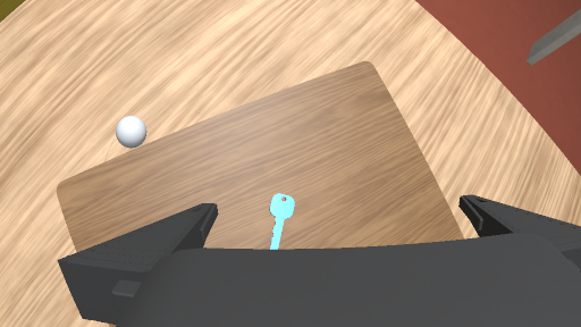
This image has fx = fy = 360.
Q: Horizontally speaking, is the key at pixel [280, 215] right of the tool tip? Write 1 for yes and 0 for no.
A: 0
Q: Relative to my gripper, is the spot at pixel [429, 199] on the left or the right? Tell me briefly.
A: For the spot at pixel [429, 199], it's right.
Q: Vertically, in the tool's frame, how far is it from the tool tip's line to the key at pixel [280, 215]? Tell me briefly.
A: You need 76 mm down.
Q: Compute the distance between the fingertips and the ball at pixel [131, 132]. Tell me briefly.
A: 191 mm from the fingertips.
